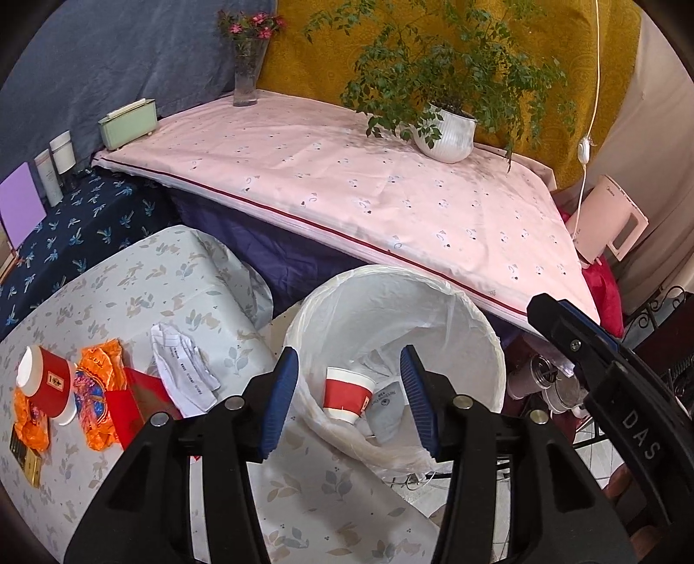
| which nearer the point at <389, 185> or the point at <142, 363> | the point at <142, 363> |
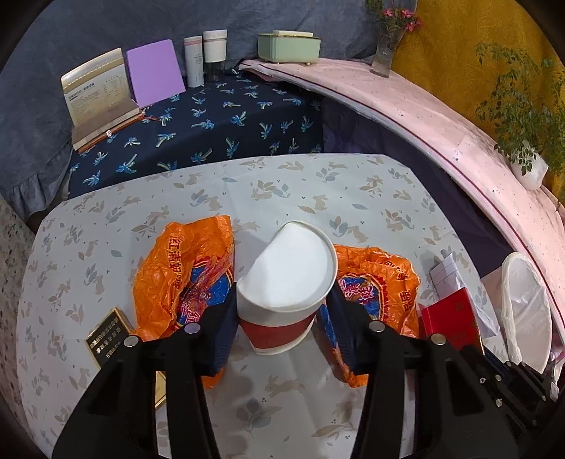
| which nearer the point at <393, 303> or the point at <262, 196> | the point at <393, 303> |
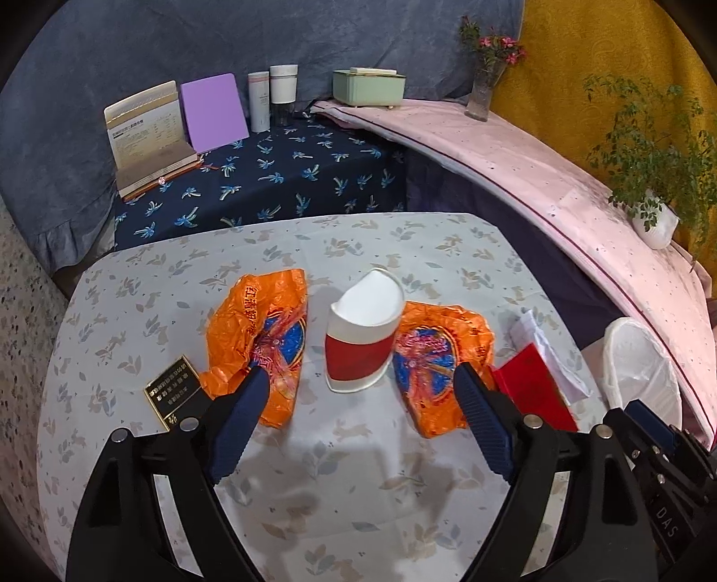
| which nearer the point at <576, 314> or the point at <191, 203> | the point at <191, 203> |
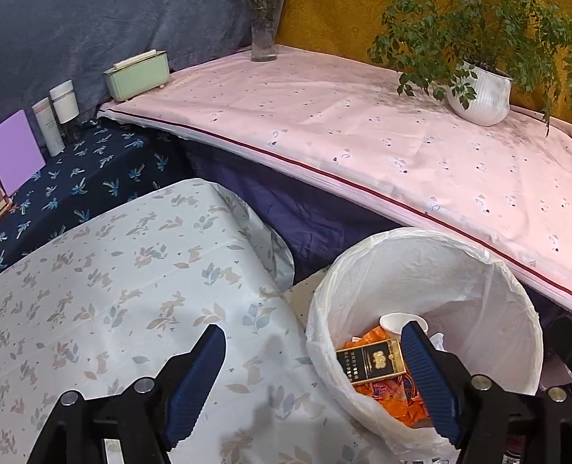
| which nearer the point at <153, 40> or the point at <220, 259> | the point at <220, 259> |
